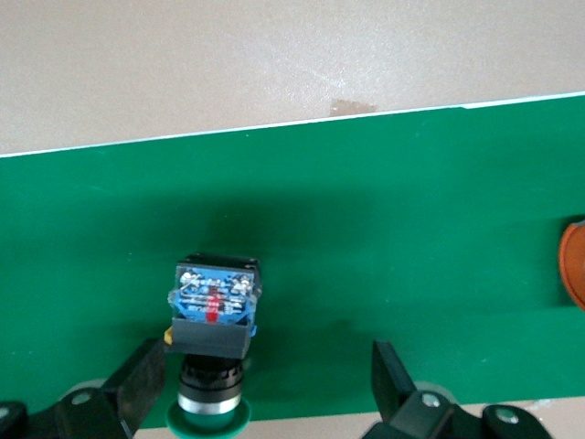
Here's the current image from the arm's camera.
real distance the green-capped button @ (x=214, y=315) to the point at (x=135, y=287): 6 cm
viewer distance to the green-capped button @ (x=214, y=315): 14 cm
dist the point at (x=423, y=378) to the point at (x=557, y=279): 8 cm
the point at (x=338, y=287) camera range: 17 cm
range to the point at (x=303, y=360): 18 cm
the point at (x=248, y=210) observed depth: 16 cm
